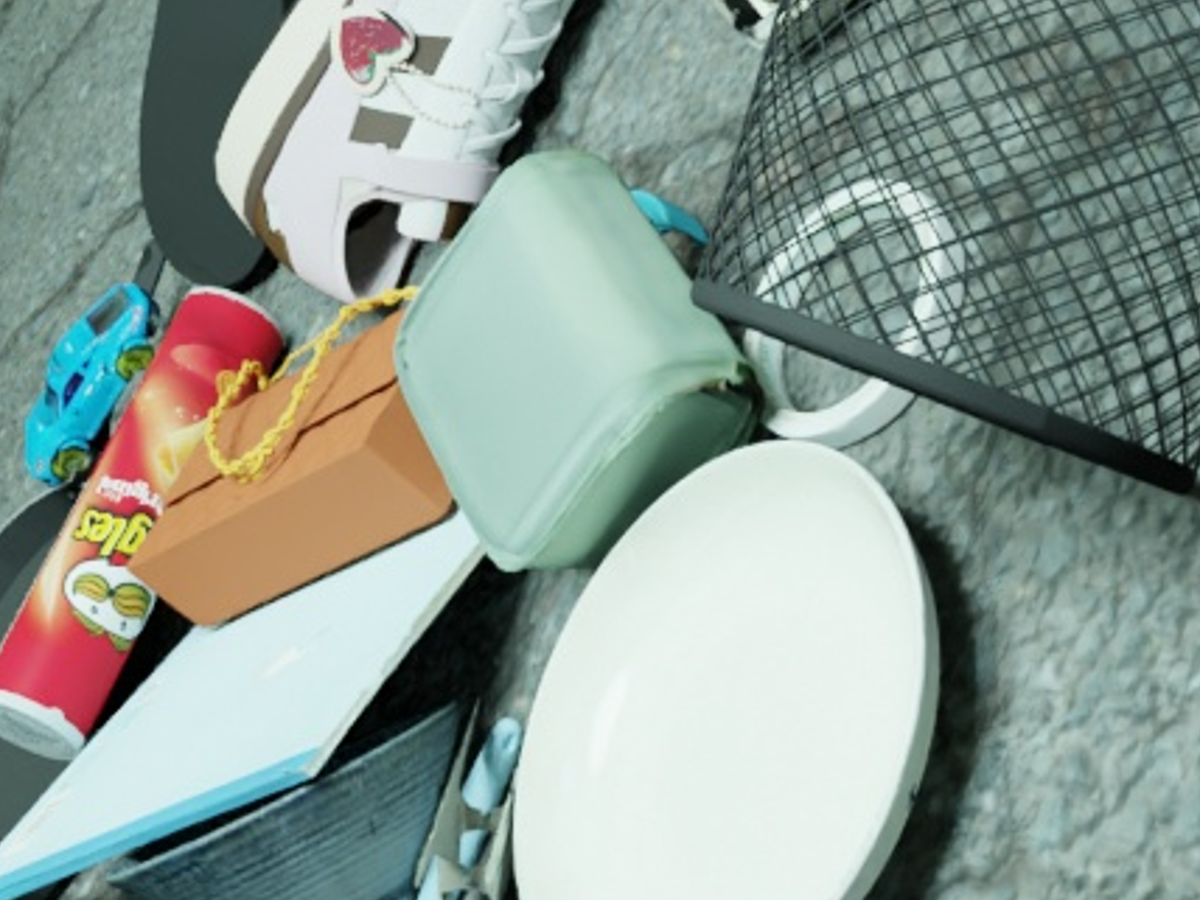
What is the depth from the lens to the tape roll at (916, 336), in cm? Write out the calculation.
Edge pixels: (854, 180), (854, 444)
Physical span across the line of sight ≈ 8.7 cm
Span in the image = 444 − 180 = 264 px
Focal length ≈ 2570 px
Depth = focal length × physical span / span in the image = 2570 × 8.7 / 264 = 84.7 cm
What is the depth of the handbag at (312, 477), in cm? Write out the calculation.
Edge pixels: (131, 566), (417, 423)
Physical span across the line of sight ≈ 13.2 cm
Span in the image = √((417 − 131)² + (566 − 423)²) = 320 px
Depth = focal length × physical span / span in the image = 2570 × 13.2 / 320 = 106.0 cm
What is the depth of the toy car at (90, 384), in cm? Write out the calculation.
Edge pixels: (138, 285), (33, 479)
Physical span across the line of sight ≈ 10.6 cm
Span in the image = √((138 − 33)² + (479 − 285)²) = 221 px
Depth = focal length × physical span / span in the image = 2570 × 10.6 / 221 = 123.3 cm
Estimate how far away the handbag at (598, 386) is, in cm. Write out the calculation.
Edge pixels: (518, 158), (727, 452)
Physical span across the line of sight ≈ 12.4 cm
Span in the image = √((727 − 518)² + (452 − 158)²) = 361 px
Depth = focal length × physical span / span in the image = 2570 × 12.4 / 361 = 88.3 cm
